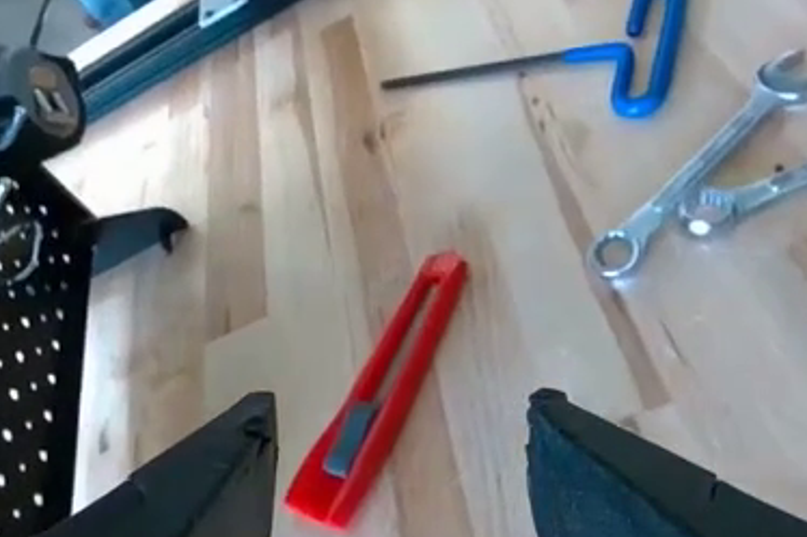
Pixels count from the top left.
Input: Compared with the jaws, is the wrench at x=784, y=89 on the left or the right?
Output: right
Input: Robot self-check: advance 10 centimetres in gripper direction; still short of the wrench at x=784, y=89? Reply YES or NO.
Output: YES
Input: For alignment with the wrench at x=784, y=89, how much vertical motion in the tool frame does the gripper need?
Output: up by 4.0 centimetres
